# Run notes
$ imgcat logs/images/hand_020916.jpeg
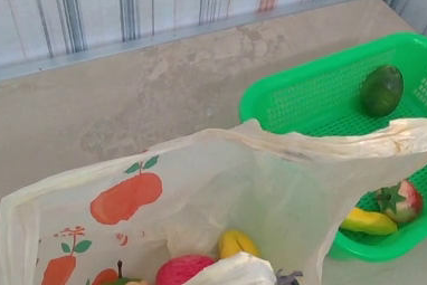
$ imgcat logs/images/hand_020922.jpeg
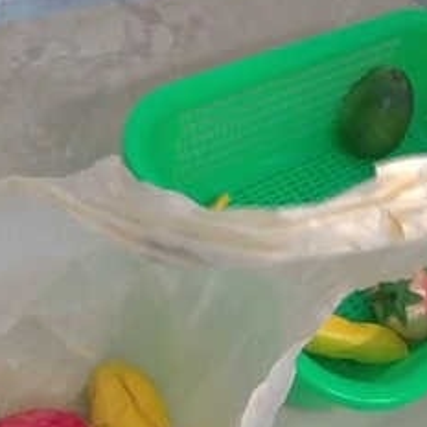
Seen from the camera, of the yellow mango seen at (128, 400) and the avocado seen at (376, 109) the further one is the avocado.
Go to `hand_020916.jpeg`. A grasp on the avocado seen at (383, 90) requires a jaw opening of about 0.064 meters.
